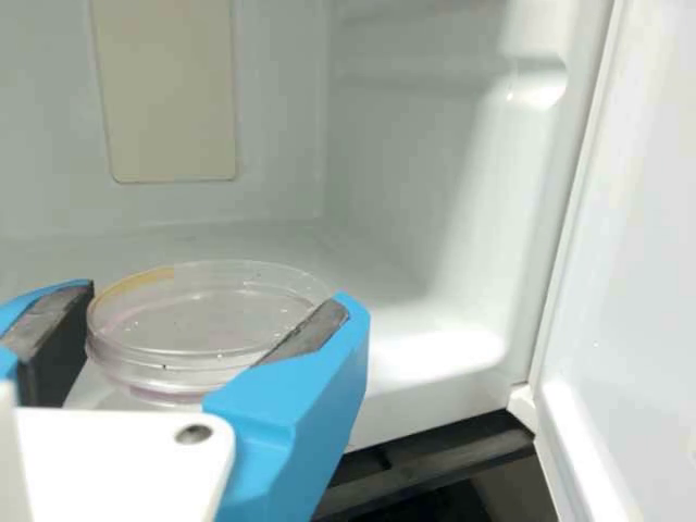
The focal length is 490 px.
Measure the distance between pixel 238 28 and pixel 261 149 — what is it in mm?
98

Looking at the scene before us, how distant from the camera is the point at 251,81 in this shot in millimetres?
417

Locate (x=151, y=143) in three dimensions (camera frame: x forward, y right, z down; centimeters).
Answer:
(41.0, -16.3, -9.8)

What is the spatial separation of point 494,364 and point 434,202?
0.11m

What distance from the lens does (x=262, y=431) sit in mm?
71

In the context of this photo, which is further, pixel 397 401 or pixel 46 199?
pixel 46 199

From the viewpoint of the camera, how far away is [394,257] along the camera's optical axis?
1.187 ft

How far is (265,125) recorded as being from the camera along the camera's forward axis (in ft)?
1.42

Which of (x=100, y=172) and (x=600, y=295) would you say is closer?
(x=600, y=295)

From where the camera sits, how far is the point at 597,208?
204mm

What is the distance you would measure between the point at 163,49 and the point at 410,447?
1.129ft

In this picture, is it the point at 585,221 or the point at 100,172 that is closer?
the point at 585,221

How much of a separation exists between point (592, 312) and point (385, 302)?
134mm

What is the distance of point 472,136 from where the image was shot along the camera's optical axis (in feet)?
0.88

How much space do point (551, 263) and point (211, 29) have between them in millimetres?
319

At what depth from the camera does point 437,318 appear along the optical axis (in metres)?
0.30

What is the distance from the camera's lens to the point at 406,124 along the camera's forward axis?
33.1 cm

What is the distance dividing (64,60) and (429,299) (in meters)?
0.32

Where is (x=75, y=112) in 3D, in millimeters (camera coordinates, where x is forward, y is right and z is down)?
(385, -213, -116)

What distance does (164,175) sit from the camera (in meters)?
0.42

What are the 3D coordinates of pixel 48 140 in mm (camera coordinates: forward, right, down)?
(386, -235, -94)
